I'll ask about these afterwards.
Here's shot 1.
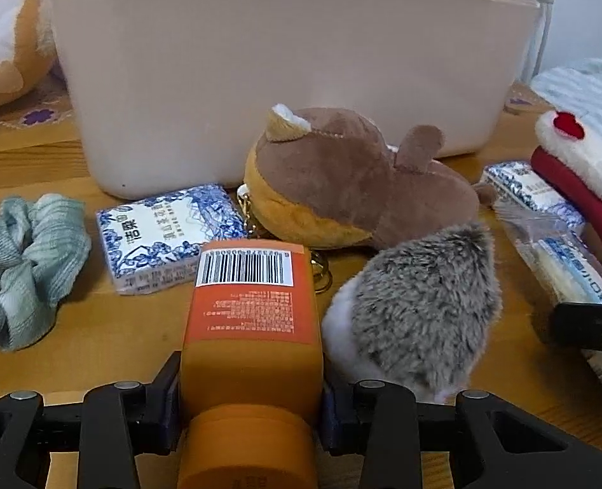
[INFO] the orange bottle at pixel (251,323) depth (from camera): 119 mm
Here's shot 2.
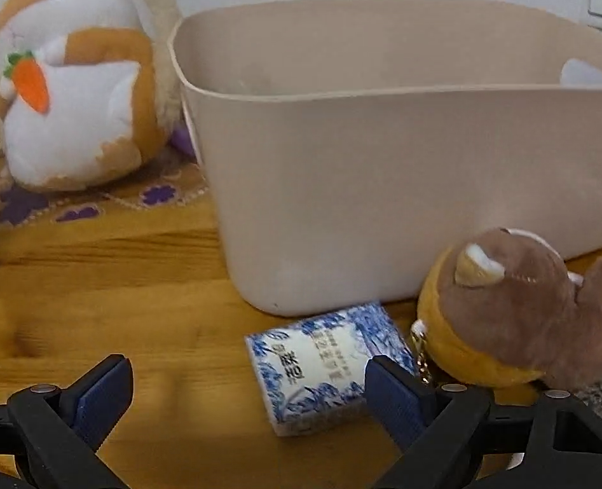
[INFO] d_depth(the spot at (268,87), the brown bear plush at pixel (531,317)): 190 mm
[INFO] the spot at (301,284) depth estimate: 210 mm
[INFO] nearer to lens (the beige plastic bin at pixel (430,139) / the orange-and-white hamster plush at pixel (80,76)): the beige plastic bin
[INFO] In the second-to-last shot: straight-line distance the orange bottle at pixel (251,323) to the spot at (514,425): 68 mm
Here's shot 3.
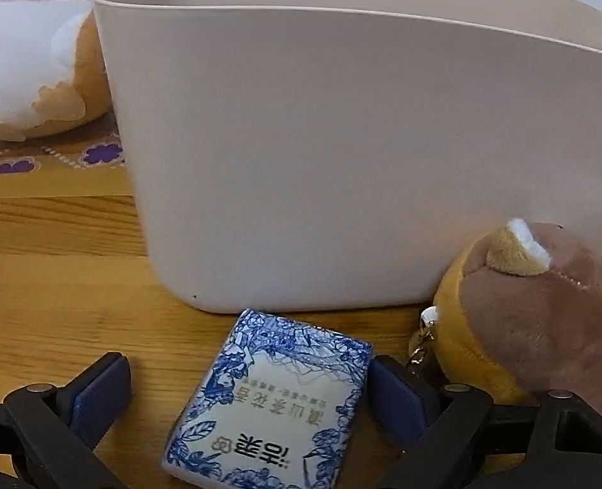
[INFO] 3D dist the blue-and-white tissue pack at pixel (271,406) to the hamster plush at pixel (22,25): 240 mm
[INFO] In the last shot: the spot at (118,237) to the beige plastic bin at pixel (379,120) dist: 147 mm
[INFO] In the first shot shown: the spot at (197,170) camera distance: 234 mm
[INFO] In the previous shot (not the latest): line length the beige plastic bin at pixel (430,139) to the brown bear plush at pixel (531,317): 73 mm
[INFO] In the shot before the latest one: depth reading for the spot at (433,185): 182 mm
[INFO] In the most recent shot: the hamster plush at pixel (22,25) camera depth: 214 mm
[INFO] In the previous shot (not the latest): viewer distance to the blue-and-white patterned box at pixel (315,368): 189 mm
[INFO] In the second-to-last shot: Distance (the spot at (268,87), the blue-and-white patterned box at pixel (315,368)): 229 mm
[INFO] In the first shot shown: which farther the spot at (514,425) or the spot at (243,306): the spot at (243,306)
